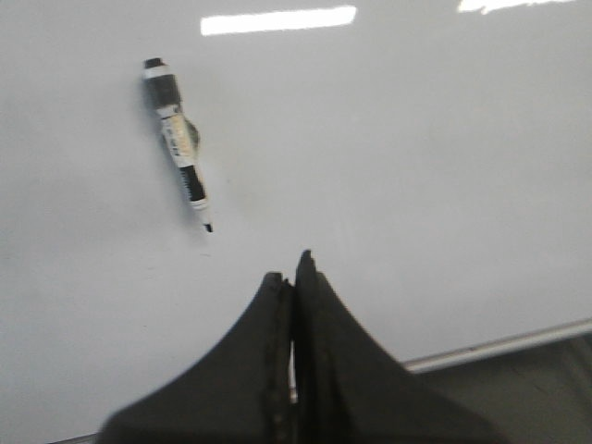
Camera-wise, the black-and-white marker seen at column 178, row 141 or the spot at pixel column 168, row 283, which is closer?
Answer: black-and-white marker seen at column 178, row 141
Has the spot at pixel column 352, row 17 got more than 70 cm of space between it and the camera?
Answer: nope
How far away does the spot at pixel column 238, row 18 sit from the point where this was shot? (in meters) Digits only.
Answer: 0.349
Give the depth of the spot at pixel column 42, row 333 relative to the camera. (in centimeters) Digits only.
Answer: 38.5
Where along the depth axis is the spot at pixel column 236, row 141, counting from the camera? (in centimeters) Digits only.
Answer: 37.7
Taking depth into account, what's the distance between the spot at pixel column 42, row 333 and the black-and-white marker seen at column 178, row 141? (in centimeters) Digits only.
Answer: 20.5
